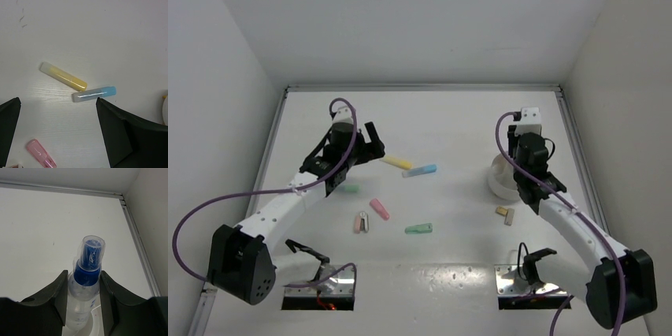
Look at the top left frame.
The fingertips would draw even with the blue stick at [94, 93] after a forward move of 4.7 in.
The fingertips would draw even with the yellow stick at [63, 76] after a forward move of 5.4 in.
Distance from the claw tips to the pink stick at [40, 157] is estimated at 8.0 in.
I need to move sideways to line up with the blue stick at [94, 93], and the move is 3.3 in right.
